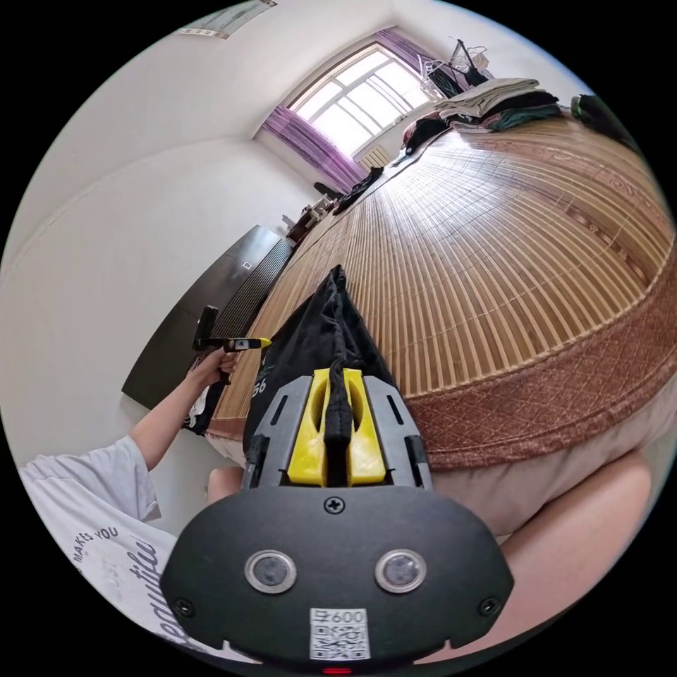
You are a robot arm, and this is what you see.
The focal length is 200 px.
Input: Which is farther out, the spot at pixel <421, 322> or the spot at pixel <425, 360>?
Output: The spot at pixel <421, 322>.
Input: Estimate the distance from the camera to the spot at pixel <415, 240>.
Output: 12.7 in.
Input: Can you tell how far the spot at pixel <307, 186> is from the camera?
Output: 125.7 in.
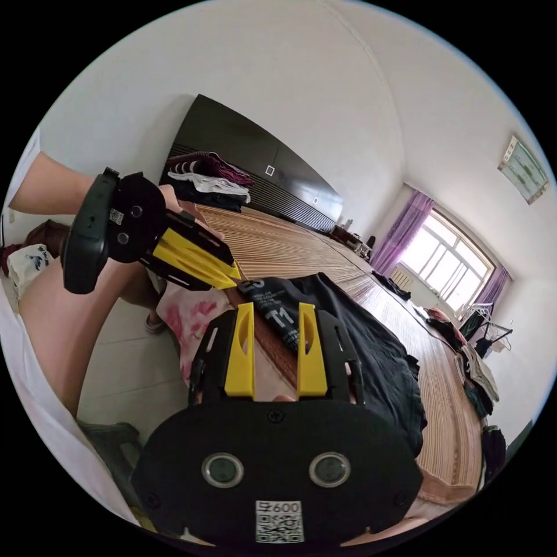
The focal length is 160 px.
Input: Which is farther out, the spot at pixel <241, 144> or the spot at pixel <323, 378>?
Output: The spot at pixel <241, 144>.
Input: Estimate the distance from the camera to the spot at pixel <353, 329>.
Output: 13.5 in.
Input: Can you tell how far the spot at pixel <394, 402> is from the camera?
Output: 8.2 in.
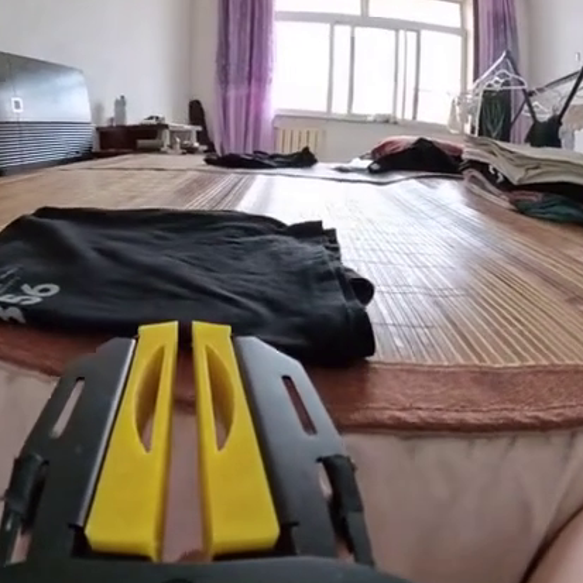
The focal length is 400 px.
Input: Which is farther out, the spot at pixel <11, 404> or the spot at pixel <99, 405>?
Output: The spot at pixel <11, 404>.
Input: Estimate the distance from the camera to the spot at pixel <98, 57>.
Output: 86.1 in.
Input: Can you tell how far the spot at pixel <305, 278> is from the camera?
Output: 14.3 in.
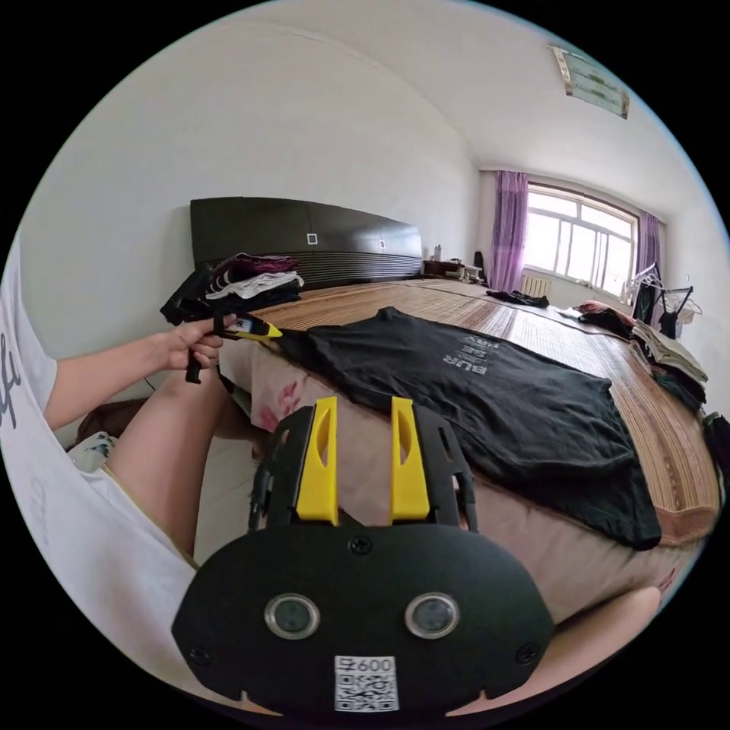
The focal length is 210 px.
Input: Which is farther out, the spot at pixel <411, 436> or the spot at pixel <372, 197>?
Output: The spot at pixel <372, 197>.
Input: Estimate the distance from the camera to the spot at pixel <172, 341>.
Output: 9.7 in.
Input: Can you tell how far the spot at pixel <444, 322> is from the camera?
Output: 25.7 in.
